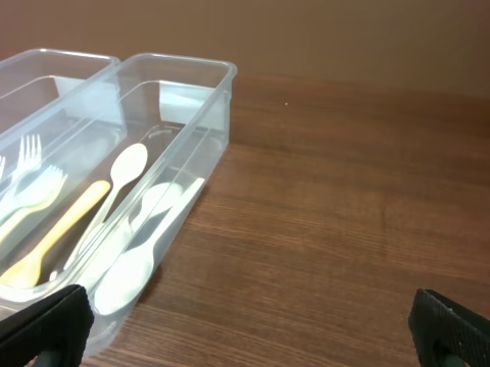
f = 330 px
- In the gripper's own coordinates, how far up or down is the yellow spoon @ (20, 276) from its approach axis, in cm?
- 10.8 cm down.
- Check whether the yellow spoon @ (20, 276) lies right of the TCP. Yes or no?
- No
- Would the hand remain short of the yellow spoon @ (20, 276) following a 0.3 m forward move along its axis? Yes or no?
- No
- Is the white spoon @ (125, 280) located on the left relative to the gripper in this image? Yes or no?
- Yes
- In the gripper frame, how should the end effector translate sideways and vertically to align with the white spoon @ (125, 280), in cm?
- 10.1 cm left / 11.0 cm down.
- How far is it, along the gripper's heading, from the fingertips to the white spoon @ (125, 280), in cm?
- Roughly 13.4 cm.
